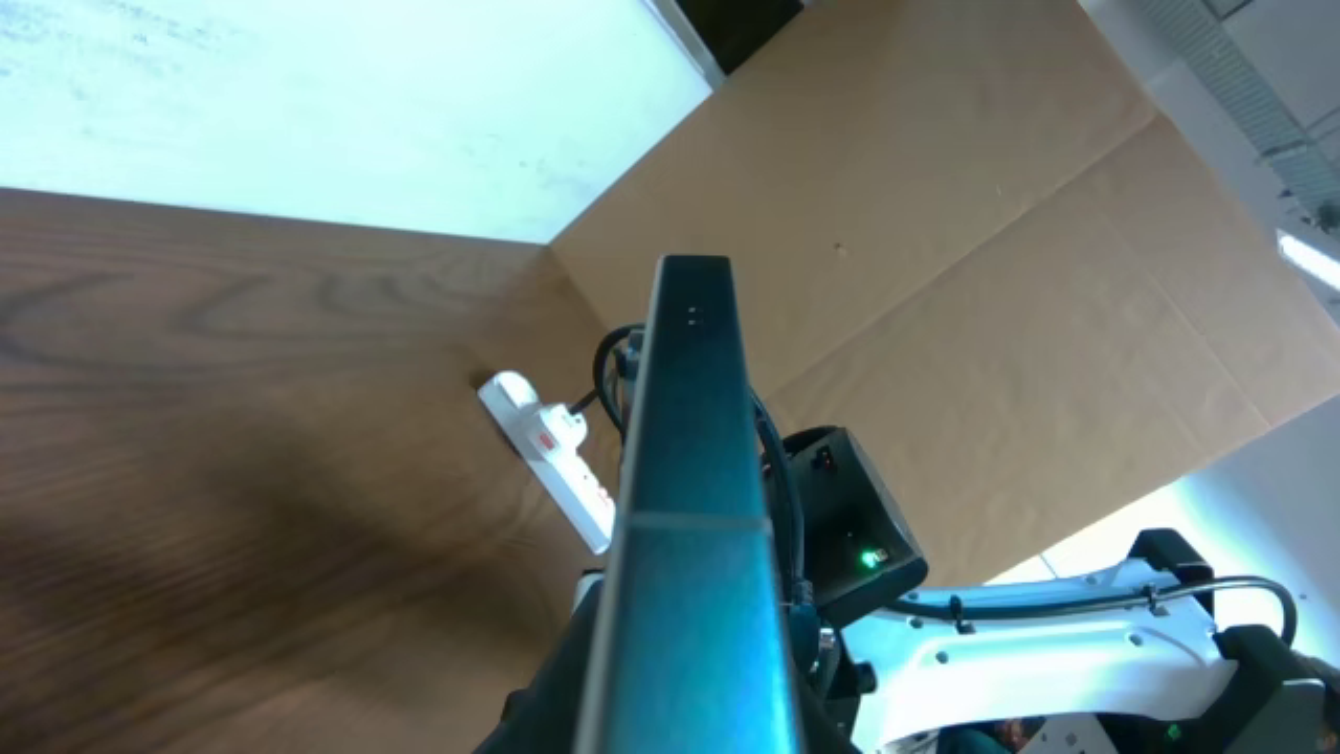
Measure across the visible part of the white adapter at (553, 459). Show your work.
Real size: about 6.1 cm
Endpoints: (536, 472), (585, 436)
Size in pixels = sqrt((585 - 536)^2 + (472 - 436)^2) = 61 px
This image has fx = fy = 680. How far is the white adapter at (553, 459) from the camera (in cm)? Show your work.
Distance from the camera = focal length * real size / size in pixels = 680 * 6.1 / 61 = 68.0 cm
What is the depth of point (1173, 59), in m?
2.882
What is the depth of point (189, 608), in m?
0.344
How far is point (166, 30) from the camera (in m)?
0.385
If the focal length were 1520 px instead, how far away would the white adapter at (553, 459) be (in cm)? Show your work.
Distance from the camera = focal length * real size / size in pixels = 1520 * 6.1 / 61 = 152.0 cm
